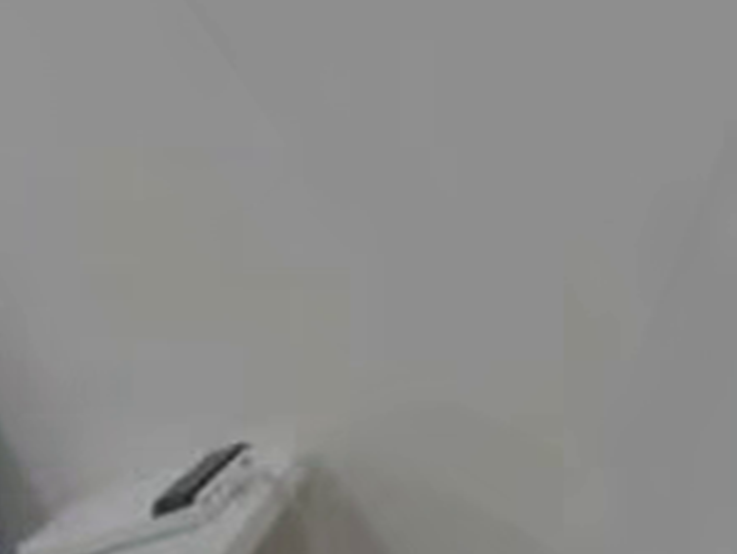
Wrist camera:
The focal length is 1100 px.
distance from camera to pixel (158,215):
77 cm
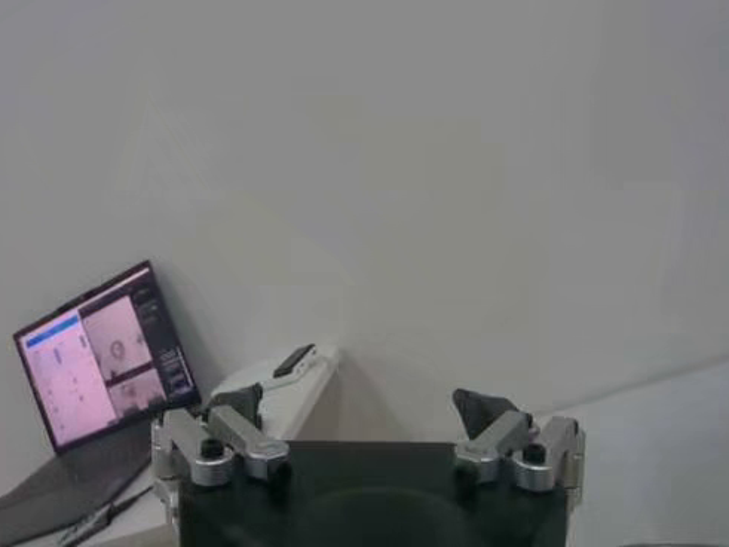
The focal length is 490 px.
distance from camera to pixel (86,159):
82 cm
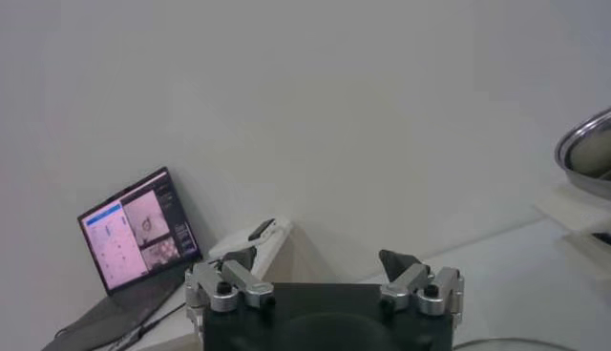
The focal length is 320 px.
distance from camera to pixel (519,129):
59 cm
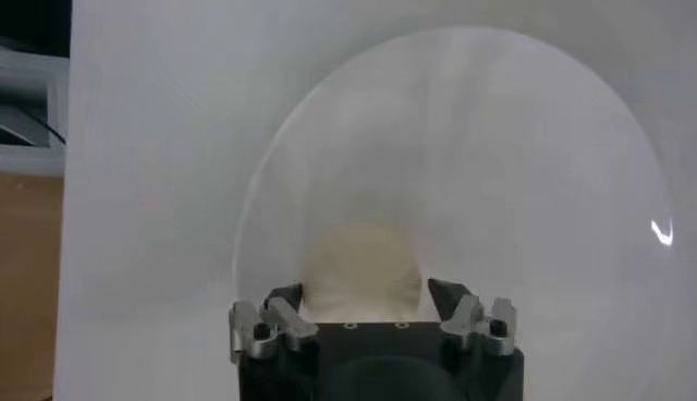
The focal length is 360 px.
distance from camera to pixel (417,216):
25 cm
